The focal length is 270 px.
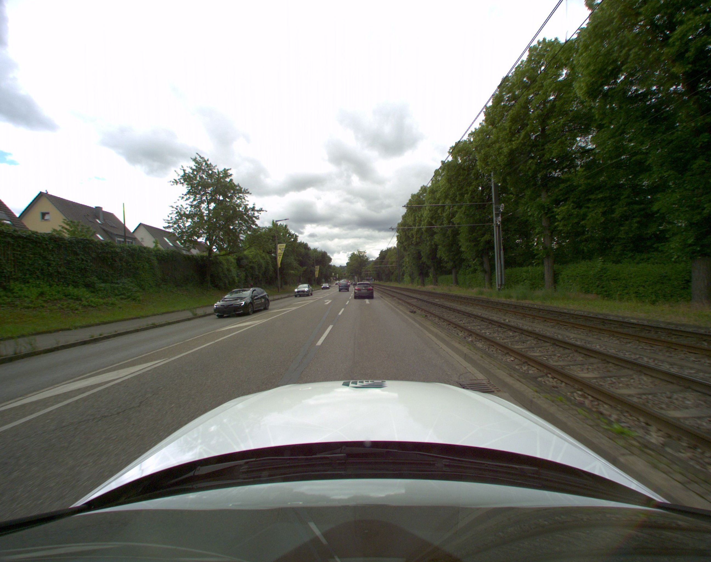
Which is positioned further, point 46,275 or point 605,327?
point 46,275

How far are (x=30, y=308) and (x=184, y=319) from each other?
5.43 m

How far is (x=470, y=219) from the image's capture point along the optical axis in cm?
2446

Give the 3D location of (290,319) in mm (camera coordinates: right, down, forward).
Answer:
(-2926, 1645, 11130)

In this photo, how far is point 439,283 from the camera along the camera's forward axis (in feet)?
133

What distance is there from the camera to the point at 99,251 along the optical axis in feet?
51.0

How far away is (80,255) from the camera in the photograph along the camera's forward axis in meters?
14.5

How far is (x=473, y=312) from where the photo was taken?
12.9m

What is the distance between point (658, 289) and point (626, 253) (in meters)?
3.32

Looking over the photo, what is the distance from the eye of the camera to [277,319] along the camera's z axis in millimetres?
11332

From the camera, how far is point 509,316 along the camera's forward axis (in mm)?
10749

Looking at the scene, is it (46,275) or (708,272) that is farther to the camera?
(46,275)

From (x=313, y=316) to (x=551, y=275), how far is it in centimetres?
1549

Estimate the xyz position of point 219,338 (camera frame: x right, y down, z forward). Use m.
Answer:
(-4.06, 1.68, 7.65)

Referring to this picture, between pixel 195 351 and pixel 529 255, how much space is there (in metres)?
24.4

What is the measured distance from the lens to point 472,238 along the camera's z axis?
81.3 ft

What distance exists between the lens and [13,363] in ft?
20.1

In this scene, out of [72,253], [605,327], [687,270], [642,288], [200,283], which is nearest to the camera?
[605,327]

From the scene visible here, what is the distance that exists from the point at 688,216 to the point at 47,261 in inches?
1063

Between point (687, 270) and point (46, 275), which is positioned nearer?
point (687, 270)

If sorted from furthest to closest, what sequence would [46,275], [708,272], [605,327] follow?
[46,275] > [708,272] > [605,327]

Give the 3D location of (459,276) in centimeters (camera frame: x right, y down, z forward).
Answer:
(1224, -39, 3296)

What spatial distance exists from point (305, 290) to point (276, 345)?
88.3ft
